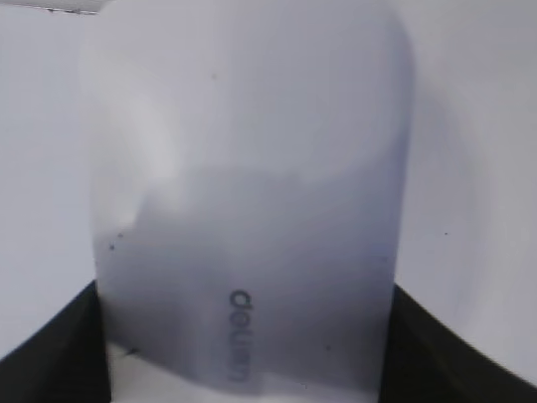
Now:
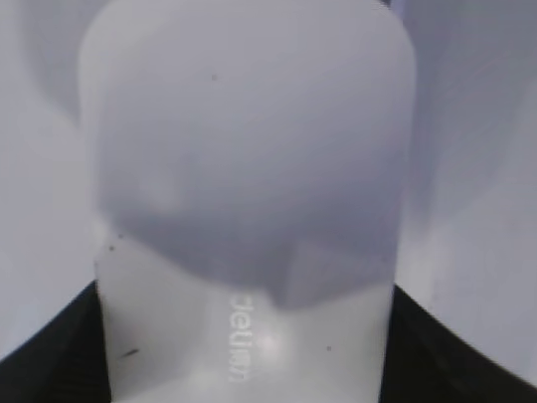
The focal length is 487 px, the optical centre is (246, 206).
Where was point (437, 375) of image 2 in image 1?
on the gripper
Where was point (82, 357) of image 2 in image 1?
on the gripper
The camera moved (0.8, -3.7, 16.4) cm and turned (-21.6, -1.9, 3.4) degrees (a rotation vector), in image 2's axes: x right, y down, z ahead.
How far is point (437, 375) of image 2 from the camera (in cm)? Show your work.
Match in image 1: it moves with the camera, so can't triangulate
Estimated depth ≈ 8.2 cm
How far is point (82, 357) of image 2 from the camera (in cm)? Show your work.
Match in image 1: it moves with the camera, so can't triangulate
Estimated depth ≈ 9.2 cm
